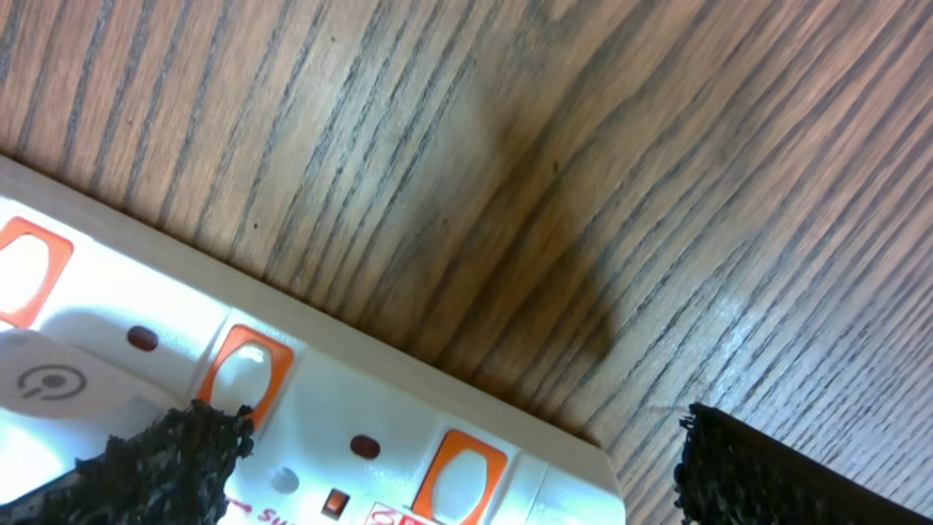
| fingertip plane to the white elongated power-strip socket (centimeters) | 0.7 |
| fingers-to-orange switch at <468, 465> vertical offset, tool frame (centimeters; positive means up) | -1.5 |
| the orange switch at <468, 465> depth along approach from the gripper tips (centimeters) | 0.6 |
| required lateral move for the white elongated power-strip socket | left |
